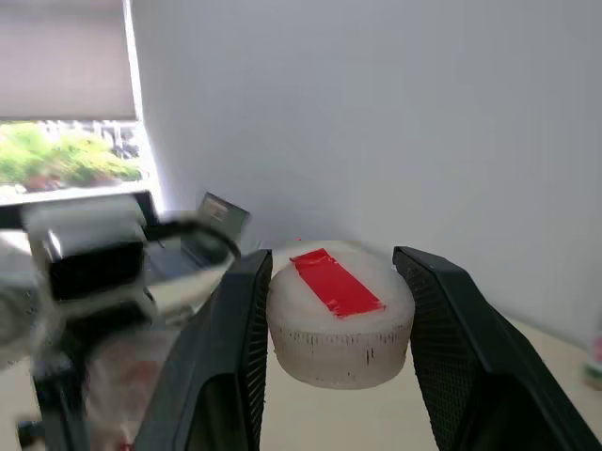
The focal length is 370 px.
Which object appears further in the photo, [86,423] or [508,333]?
[86,423]

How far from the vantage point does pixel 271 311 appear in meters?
0.084

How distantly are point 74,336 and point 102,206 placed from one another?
5.8 cm

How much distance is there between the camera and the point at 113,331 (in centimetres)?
16.3

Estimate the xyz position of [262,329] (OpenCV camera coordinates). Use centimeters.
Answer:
(-0.7, 2.1, 7.7)

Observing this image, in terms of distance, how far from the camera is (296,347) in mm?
79

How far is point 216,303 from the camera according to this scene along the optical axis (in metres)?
0.070

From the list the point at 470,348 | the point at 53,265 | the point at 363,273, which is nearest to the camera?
the point at 470,348

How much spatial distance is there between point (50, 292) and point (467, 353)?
6.37 inches

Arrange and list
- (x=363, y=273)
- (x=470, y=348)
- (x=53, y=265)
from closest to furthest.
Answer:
(x=470, y=348) → (x=363, y=273) → (x=53, y=265)

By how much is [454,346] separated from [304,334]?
2.8cm

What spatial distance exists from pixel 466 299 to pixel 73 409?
6.46 inches

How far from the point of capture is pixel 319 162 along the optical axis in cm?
94.8

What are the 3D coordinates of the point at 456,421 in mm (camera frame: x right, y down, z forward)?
(29, 35, 66)

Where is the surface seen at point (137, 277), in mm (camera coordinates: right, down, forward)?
(-74, 24, 175)

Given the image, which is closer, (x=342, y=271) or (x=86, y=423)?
(x=342, y=271)

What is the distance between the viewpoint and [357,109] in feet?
2.720

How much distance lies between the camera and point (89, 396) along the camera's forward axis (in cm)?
15.5

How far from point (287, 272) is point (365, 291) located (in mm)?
21

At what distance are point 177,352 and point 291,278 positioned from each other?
35 mm

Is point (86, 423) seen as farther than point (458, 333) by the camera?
Yes

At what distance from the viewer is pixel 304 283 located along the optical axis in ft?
0.292

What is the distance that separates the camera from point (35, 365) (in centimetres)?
15.7
